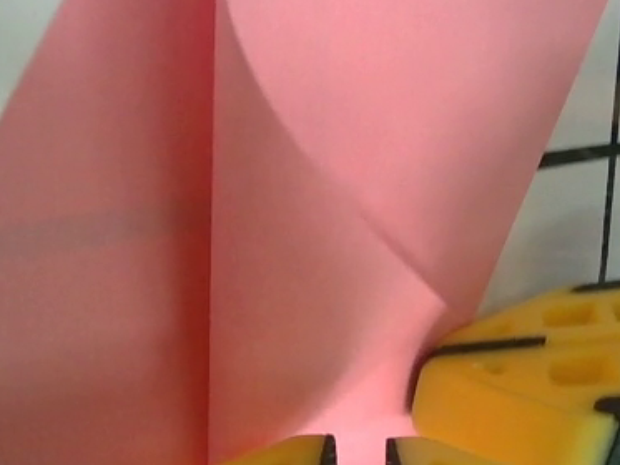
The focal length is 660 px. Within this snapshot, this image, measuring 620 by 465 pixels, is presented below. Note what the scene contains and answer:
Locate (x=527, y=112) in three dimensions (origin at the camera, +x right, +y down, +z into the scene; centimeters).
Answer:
(4.6, -2.6, 13.6)

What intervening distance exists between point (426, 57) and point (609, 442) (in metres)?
0.07

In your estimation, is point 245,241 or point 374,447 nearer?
point 245,241

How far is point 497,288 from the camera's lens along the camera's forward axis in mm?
141

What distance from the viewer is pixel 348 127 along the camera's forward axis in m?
0.10

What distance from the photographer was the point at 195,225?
0.09 meters

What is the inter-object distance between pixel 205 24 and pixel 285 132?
0.064ft

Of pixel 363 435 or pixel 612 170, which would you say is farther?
pixel 612 170

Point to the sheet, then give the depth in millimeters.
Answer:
(373, 73), 106 millimeters

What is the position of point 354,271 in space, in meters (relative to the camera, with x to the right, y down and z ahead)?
(0.008, 0.007, 0.110)

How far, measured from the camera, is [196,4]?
85 mm

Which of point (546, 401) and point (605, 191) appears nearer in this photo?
point (546, 401)

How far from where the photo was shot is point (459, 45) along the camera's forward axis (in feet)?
0.39

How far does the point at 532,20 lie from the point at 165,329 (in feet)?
0.32

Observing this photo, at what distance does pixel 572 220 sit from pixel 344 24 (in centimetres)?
8.6

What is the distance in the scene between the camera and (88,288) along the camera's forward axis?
82mm

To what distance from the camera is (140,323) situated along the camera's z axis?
0.09 meters

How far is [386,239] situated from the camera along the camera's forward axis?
0.376ft
